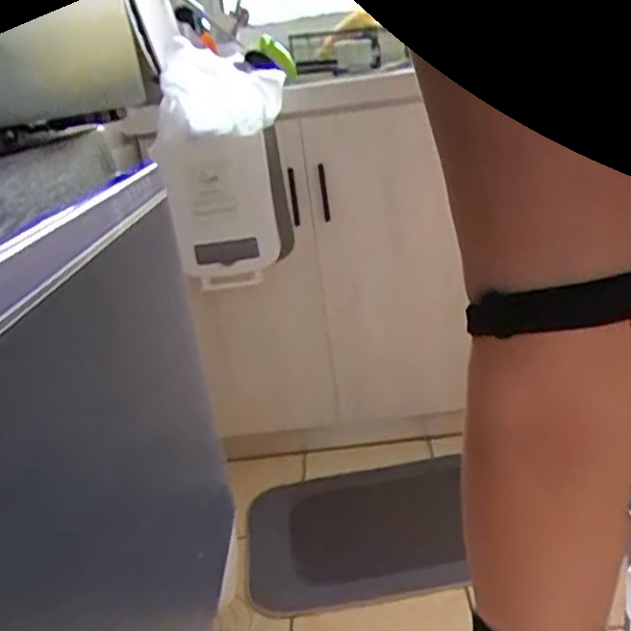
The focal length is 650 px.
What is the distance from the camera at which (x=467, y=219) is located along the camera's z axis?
310 millimetres

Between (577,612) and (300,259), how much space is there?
111.5cm

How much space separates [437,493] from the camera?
1423mm

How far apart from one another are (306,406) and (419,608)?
521mm

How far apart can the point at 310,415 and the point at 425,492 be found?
317 mm

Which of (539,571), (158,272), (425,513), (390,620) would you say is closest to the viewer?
(539,571)

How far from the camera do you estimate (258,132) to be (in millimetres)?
1205

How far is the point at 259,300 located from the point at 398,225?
0.354 meters

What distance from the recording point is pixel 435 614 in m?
1.158

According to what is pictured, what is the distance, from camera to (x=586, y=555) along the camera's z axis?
0.321 metres

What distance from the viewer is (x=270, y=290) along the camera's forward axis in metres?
1.364

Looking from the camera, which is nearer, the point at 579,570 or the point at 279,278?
the point at 579,570

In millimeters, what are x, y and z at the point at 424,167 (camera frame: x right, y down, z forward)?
(242, -327, 1450)

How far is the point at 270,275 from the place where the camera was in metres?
1.353

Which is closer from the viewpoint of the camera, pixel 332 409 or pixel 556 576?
pixel 556 576

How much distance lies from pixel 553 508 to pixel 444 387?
4.238 feet

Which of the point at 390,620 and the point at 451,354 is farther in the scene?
the point at 451,354

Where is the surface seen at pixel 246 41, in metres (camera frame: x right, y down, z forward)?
(-0.186, -0.741, 1.773)

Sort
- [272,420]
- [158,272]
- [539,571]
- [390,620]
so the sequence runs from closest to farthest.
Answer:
[539,571] < [158,272] < [390,620] < [272,420]

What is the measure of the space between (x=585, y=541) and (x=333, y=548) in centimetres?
107.9

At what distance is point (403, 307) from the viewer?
58.92 inches

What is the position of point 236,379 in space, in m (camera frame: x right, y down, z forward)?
(-0.170, 0.137, 1.406)

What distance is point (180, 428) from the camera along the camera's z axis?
1.517 ft
